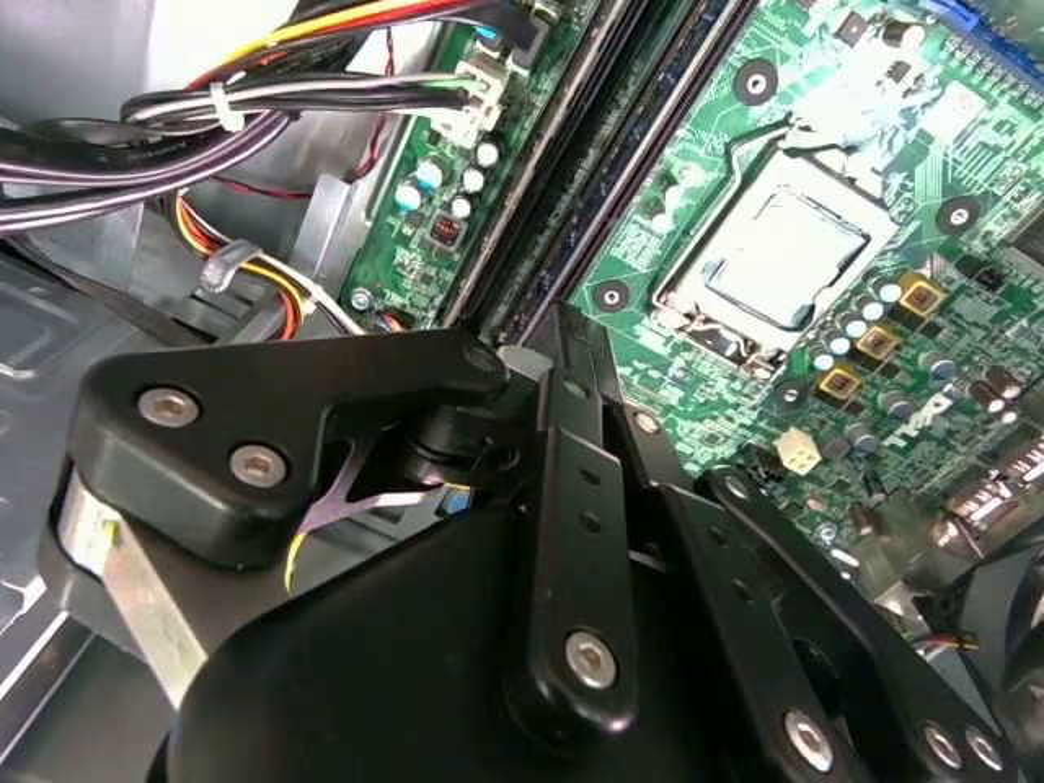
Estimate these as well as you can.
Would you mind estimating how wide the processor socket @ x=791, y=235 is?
0.049 m
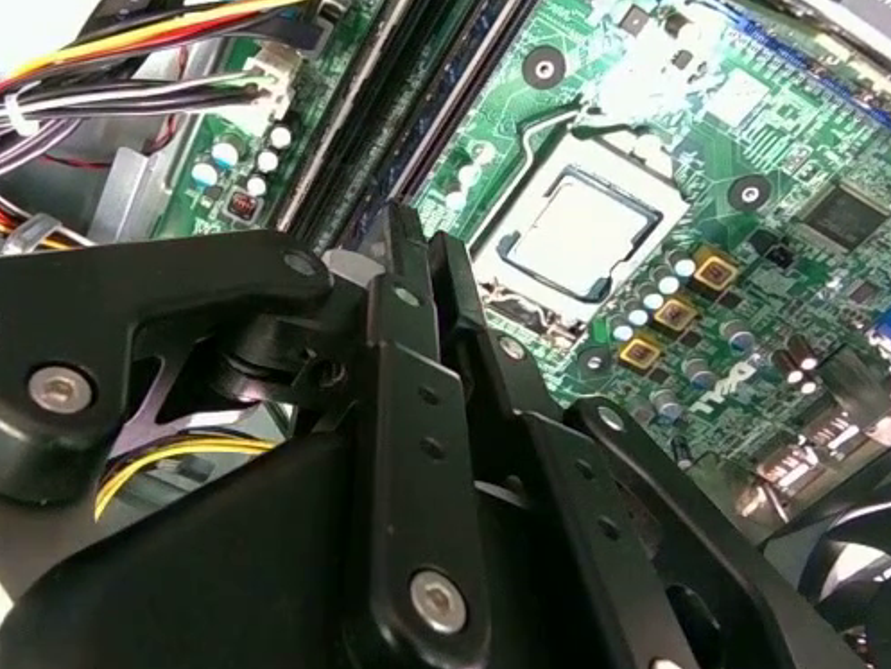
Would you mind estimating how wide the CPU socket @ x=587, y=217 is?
0.055 m
